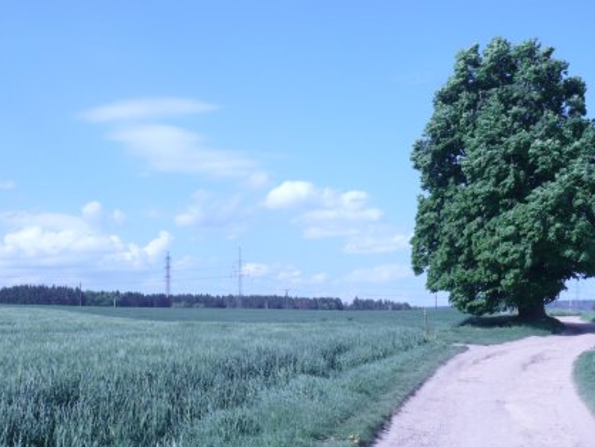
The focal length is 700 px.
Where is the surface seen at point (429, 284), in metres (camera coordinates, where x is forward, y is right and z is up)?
(40.58, 7.56, -3.49)

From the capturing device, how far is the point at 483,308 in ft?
130

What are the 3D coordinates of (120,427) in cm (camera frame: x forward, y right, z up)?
(1006, -258, -297)

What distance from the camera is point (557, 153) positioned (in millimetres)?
35755

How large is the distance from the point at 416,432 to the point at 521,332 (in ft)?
83.2

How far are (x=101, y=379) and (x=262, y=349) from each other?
8.27m

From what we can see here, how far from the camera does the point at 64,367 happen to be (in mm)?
13447

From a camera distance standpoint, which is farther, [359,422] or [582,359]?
[582,359]

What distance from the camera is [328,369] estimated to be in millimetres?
19268

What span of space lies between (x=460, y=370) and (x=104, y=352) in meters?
10.4

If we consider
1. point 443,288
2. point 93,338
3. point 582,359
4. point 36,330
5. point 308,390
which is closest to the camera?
point 308,390

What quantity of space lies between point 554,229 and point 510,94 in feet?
29.4

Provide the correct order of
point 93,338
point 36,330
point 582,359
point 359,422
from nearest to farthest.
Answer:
point 359,422
point 582,359
point 93,338
point 36,330

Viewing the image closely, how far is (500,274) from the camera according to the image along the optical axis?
37.5 metres

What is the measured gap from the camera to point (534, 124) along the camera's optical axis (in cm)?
3796

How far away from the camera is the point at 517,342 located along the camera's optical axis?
3182cm

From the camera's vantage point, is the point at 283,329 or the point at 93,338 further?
the point at 283,329

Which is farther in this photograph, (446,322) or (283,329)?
(446,322)

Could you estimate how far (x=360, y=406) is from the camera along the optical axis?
13639mm

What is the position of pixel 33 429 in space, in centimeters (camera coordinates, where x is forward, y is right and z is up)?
(891, -342, -267)

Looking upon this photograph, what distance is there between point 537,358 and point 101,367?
1618cm

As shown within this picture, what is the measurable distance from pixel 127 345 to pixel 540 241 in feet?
71.9

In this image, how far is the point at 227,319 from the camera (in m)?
69.9
